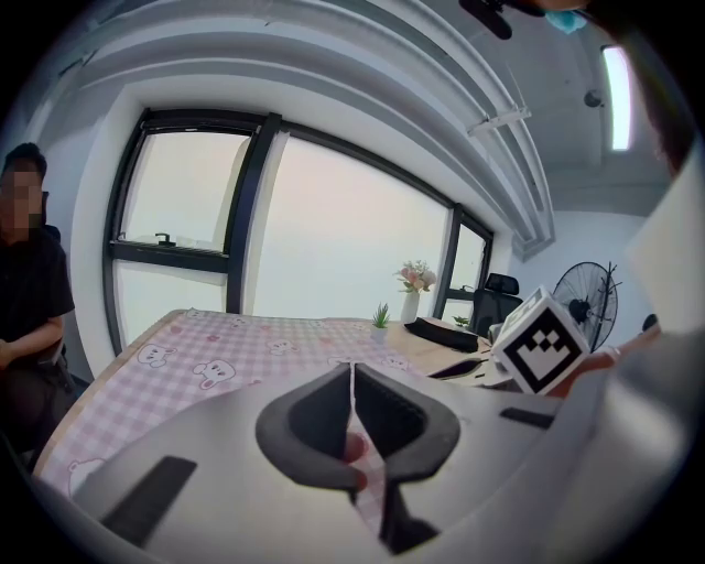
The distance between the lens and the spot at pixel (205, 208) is 0.721 m.
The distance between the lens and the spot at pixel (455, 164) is 0.966 m.
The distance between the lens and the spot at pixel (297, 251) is 0.986 m.
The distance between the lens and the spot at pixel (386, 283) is 1.288 m.
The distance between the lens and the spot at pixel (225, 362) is 0.298 m.
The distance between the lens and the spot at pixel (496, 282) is 1.349 m.
